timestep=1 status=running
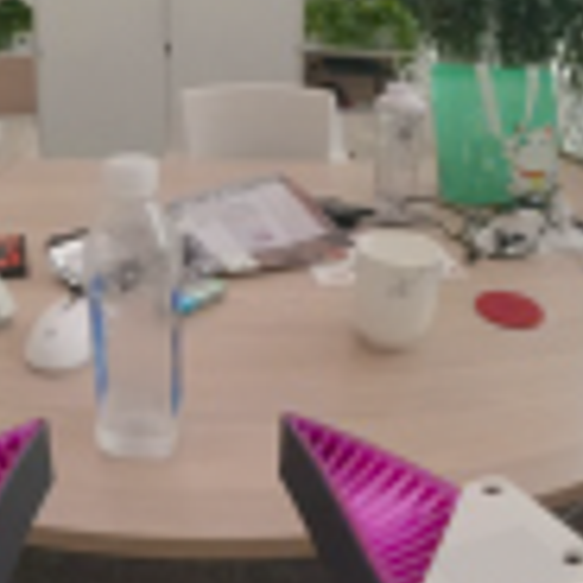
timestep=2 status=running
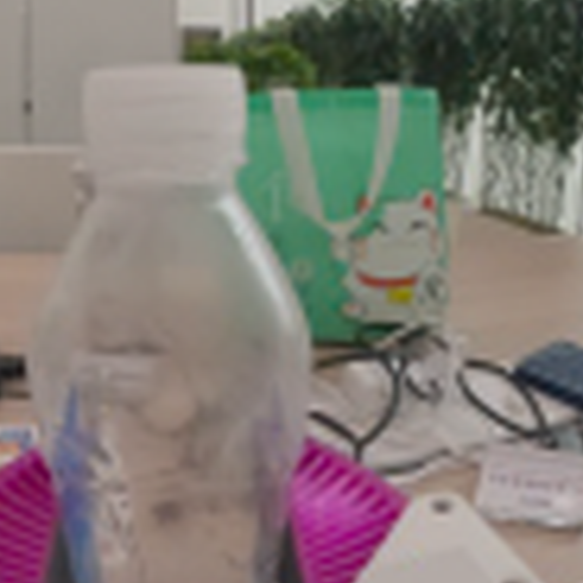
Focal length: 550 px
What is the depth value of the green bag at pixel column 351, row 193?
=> Roughly 20.9 inches.
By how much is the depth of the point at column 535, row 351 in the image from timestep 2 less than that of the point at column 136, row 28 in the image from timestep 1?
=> 89.6 inches.
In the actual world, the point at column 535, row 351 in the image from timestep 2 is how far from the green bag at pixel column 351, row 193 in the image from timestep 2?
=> Roughly 10.1 inches.
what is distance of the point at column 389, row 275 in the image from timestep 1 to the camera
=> Roughly 20.0 inches.
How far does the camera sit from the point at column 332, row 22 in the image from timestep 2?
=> Roughly 163.1 inches.
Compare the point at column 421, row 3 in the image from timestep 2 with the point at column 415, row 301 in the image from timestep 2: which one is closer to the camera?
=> The point at column 415, row 301 in the image from timestep 2.
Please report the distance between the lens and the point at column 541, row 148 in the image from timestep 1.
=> Roughly 37.0 inches.
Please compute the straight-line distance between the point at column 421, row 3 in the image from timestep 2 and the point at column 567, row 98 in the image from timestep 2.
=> Roughly 52.7 inches.
